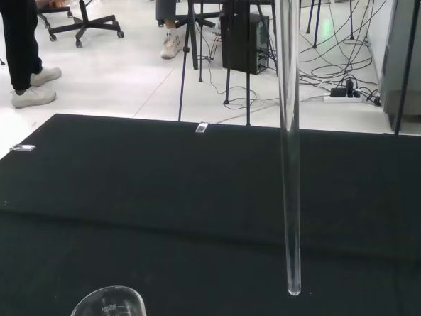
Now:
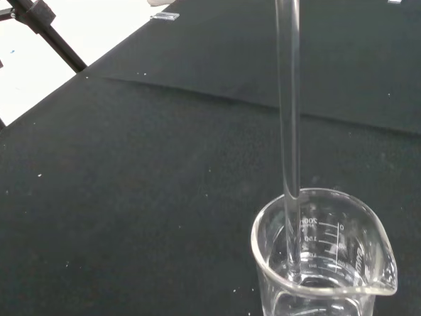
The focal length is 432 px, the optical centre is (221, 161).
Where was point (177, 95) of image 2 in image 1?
[33, 219]
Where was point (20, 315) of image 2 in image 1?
out of view
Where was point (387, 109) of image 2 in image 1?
[186, 216]
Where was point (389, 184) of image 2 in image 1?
[181, 271]
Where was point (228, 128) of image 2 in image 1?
[73, 243]
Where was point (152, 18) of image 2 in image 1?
[11, 149]
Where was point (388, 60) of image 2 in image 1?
[190, 179]
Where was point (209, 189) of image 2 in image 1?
[57, 293]
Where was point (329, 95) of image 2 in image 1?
[149, 209]
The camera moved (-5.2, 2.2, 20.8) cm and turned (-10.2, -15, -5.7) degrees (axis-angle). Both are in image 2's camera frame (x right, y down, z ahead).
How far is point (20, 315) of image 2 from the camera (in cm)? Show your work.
Same point in image 1: out of view, so can't triangulate
Depth by eye ≈ 32.3 cm
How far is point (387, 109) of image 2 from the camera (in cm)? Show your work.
Same point in image 1: (186, 216)
Lens distortion: small
Without the rotation = (186, 216) rotated by (10.2, 15, 5.7) degrees = (299, 141)
Disparity in x = 299 - 387 = -88 px
Pixels from centre = 299 - 221 = 78 px
Depth = (focal length × move right - pixels from centre × move ahead) / disparity = (432 × (-5.2) - 78 × 20.8) / (-88) = (-2246.4 - 1622.4) / (-88) = -3868.8 / (-88) = 44.0 cm
